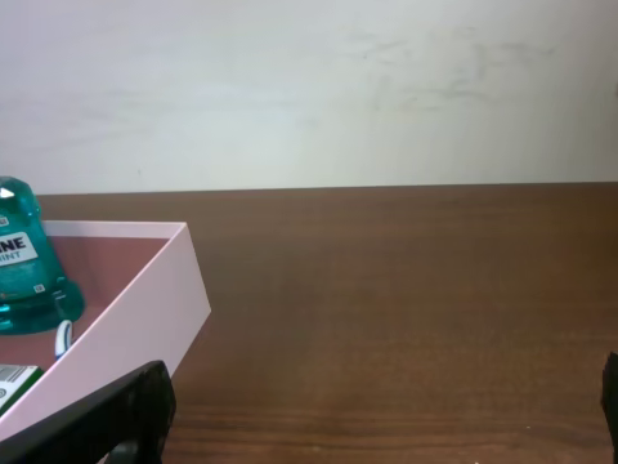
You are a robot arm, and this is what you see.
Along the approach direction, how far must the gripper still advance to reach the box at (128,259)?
10 inches.
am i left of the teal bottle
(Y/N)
N.
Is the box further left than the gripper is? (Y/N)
Y.
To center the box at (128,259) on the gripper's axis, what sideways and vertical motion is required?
Left by 8 inches, down by 4 inches.
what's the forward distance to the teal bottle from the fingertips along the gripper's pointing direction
9 inches.
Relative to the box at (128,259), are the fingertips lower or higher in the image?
Lower.
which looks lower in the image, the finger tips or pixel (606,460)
Pixel (606,460).
